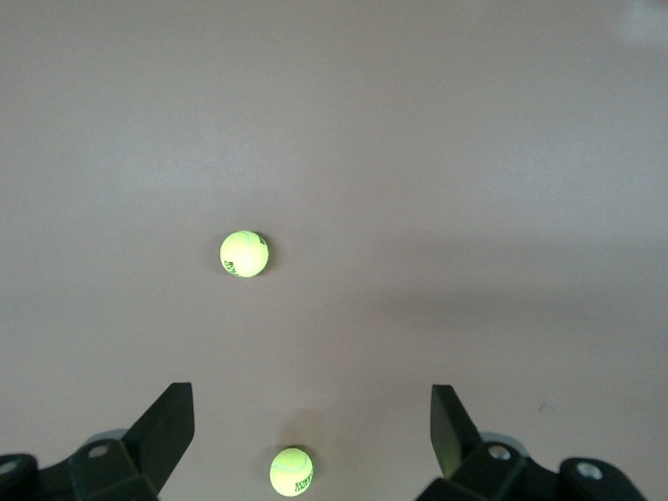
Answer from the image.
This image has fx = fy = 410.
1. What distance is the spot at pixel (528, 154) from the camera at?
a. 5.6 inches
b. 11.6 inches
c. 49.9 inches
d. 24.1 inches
d
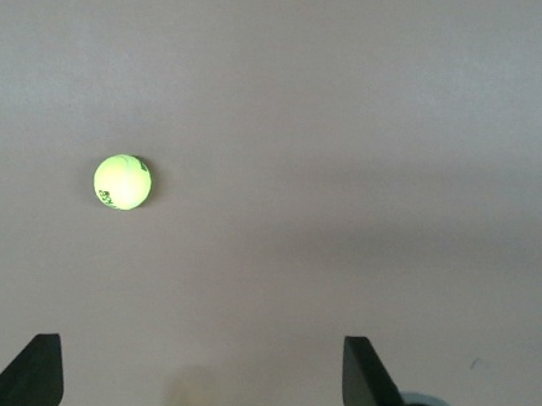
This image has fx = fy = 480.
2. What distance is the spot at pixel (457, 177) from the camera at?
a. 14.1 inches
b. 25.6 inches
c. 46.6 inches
b
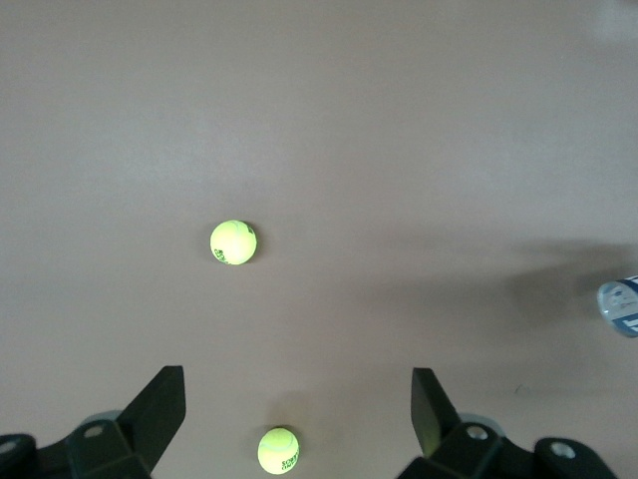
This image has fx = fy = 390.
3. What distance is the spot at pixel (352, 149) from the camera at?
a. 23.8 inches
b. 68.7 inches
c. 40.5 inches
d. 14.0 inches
a
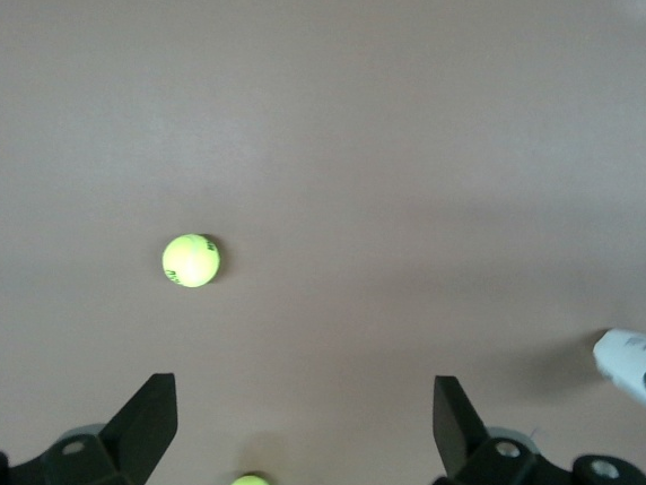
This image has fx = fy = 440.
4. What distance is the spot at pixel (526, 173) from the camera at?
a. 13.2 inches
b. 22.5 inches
b
